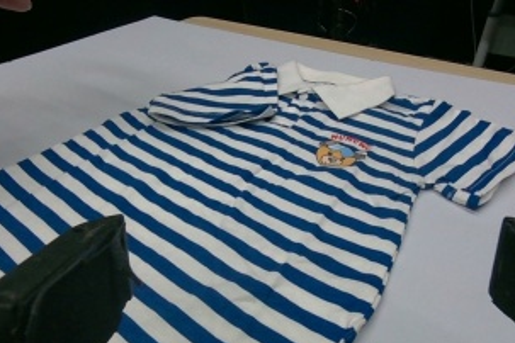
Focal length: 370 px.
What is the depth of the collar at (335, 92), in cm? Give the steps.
Physical size ≈ 10.6 cm
Endpoints: (278, 83), (384, 101)
Size in the image = √((384 - 278)² + (101 - 83)²) = 108 px
Distance from the camera = focal length · physical size / size in the image = 370 · 10.6 / 108 = 36.3 cm
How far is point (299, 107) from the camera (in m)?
0.35
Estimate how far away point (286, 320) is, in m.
0.19
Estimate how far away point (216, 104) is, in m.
0.35
